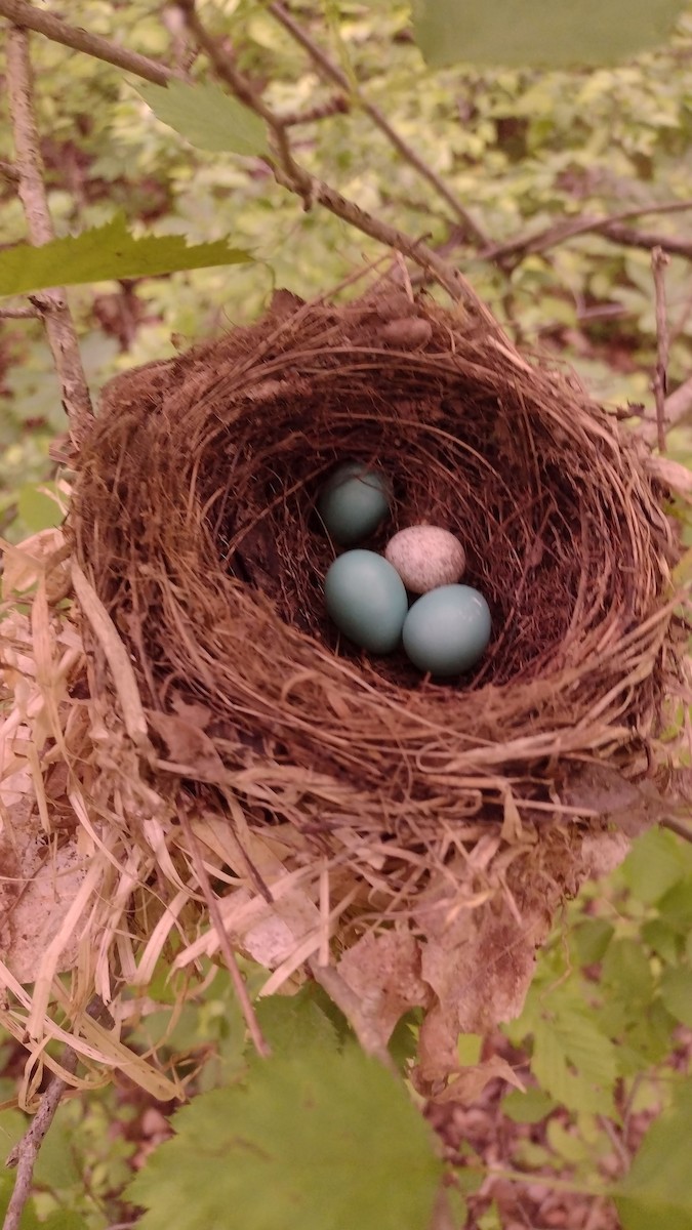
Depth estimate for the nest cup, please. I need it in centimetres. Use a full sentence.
In this image, the depth of the nest cup is roughly 20.3cm.
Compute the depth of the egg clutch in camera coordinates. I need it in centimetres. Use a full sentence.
In this image, the depth of the egg clutch is roughly 27.6cm.
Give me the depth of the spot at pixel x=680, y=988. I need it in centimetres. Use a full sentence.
From the viewpoint of this photo, the spot at pixel x=680, y=988 is 25.1cm away.
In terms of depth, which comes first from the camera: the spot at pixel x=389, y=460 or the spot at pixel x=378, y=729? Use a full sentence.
In the comparison between the spot at pixel x=389, y=460 and the spot at pixel x=378, y=729, the closer to the camera is the spot at pixel x=378, y=729.
